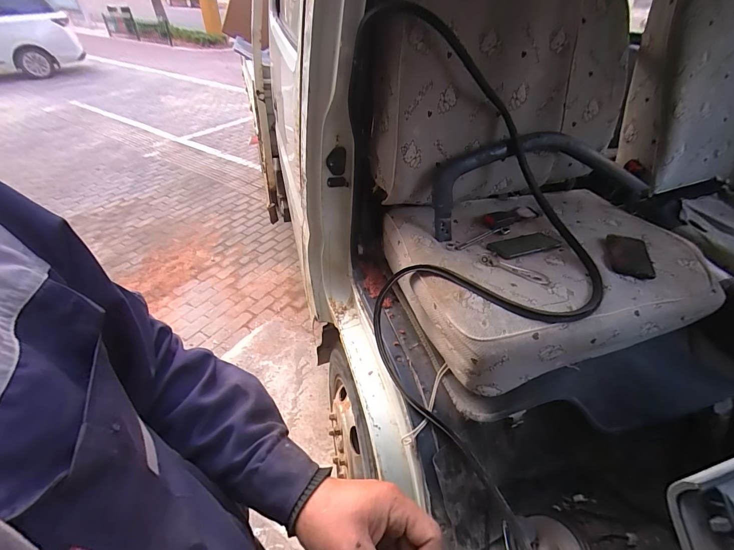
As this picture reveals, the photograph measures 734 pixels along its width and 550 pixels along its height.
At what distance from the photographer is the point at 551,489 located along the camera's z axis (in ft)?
2.53

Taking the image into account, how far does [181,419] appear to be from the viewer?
0.35m

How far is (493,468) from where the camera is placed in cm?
74.0

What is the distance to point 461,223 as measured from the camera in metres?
0.94

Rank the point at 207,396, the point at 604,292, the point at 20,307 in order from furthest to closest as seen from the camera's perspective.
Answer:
the point at 604,292 → the point at 207,396 → the point at 20,307

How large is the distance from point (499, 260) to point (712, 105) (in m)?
0.92

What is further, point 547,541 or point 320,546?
point 547,541

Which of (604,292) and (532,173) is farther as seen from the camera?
(532,173)

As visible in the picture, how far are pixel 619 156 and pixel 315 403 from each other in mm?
1604

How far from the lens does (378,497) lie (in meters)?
0.31

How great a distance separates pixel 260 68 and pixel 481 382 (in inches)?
86.80

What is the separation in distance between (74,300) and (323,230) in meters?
0.82

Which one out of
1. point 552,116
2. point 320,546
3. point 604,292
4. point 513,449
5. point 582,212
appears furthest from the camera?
point 582,212

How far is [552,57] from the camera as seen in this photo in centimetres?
78.9

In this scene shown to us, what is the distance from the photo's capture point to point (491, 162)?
820 millimetres

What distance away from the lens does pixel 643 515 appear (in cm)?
74.2

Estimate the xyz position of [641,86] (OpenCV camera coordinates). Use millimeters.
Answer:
(784, -538, 989)

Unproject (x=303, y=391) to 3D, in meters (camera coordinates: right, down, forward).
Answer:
(-0.327, 0.606, 1.799)

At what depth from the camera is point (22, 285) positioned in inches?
8.19

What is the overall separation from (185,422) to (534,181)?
3.063ft

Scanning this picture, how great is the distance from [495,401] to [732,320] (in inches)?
21.99

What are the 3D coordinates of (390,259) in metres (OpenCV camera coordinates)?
(0.062, -0.040, 0.914)
